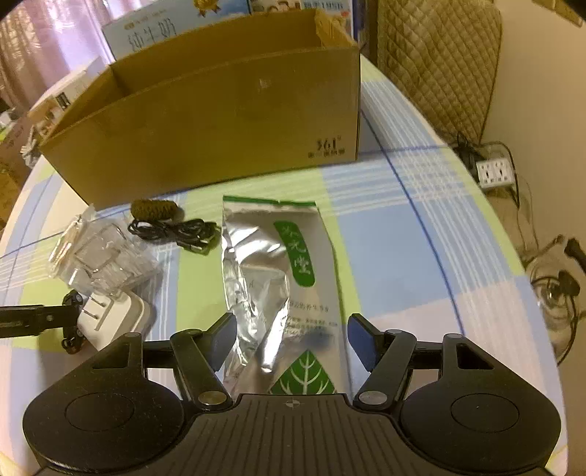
distance camera the point at (407, 199)
Tell me briefly. I'd estimate 0.240 meters.
Can you tell if the point at (404, 353) is more than 0.03 meters away from the camera? Reply YES or NO. YES
Find the distance between the point at (424, 101) and the camera. Tell me briefly. The camera is 0.594 meters from the point at (424, 101).
I need to know: is the point at (212, 58) over 0.1 meters from the camera? Reply YES or NO. YES
Could you work out the distance between the point at (424, 101) and the point at (404, 353)? Tell me briefly. They're about 0.749 meters apart.
Say the depth of the point at (440, 121). Tell me briefly. That's 0.648 meters.
Looking from the camera, how much further away is the point at (241, 42) than the point at (352, 303)? Tell me briefly. Looks like 0.103 meters.
Between the point at (407, 199) and the point at (212, 58), how far is it? Tell me briefly. Close to 0.338 meters.
